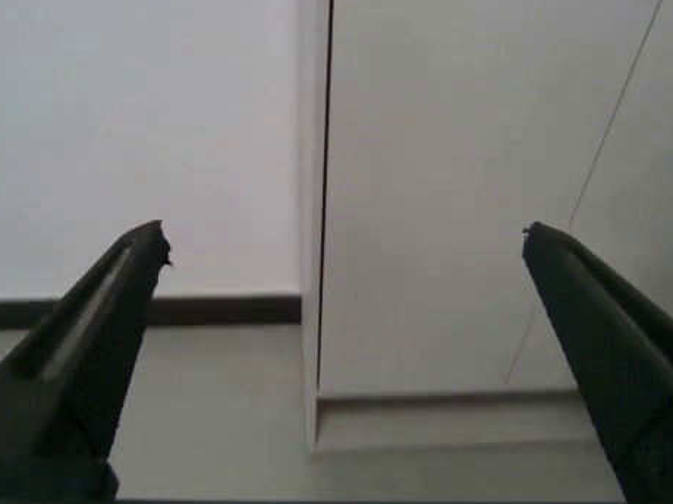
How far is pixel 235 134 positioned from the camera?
523mm

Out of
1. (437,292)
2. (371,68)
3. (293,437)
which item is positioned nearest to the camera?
(371,68)

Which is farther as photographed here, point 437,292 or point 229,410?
point 229,410

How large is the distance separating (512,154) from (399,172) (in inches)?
3.15

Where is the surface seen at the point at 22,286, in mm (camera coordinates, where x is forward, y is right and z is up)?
(599, -414, -45)

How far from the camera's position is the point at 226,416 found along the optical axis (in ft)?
1.870

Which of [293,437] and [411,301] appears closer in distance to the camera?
[411,301]

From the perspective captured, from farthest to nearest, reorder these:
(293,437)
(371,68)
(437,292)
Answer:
(293,437)
(437,292)
(371,68)

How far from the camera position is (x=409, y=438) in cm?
56.1

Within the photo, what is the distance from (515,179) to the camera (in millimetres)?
353

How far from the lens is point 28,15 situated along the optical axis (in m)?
0.439

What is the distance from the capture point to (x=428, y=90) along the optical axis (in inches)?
12.08

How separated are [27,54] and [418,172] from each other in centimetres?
41.1

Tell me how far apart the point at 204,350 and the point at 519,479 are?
0.417m

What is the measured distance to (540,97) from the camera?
12.57 inches

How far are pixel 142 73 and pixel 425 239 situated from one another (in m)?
0.337

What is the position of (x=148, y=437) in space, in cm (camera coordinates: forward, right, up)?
(54.3, -22.1, -21.7)

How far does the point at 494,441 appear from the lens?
58.1cm

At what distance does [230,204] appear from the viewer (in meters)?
0.569

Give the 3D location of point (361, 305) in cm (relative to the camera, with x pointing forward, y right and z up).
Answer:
(40.9, 2.0, -4.5)

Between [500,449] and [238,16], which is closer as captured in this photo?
[238,16]

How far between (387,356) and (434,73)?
10.19 inches

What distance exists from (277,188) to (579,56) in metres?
0.343
